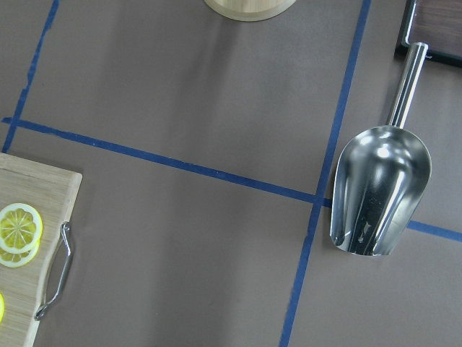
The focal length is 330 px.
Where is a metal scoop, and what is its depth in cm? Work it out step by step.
Position in the image: (380, 191)
Edge pixels: (355, 135), (431, 166)
Size in the image = √((431 − 355)² + (166 − 135)²) = 82 px
Physical size ≈ 8.5 cm
Depth = focal length × physical size / size in the image = 330 × 8.5 / 82 = 34.2 cm
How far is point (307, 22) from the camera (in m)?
0.427
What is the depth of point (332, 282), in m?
0.388
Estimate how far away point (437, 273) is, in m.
0.382
